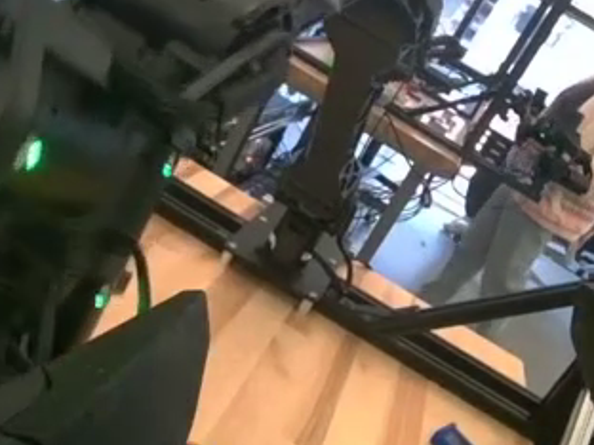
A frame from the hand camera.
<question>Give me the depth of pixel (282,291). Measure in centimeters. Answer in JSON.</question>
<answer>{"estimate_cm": 73.1}</answer>
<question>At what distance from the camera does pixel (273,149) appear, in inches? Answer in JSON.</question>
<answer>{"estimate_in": 121.6}</answer>
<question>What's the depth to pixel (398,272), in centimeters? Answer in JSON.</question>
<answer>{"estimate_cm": 306.4}</answer>
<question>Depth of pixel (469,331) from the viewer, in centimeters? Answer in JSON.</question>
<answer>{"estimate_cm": 86.4}</answer>
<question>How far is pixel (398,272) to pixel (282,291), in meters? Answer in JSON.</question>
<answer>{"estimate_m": 2.399}</answer>
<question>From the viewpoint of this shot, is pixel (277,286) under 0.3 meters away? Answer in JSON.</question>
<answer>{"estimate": false}</answer>
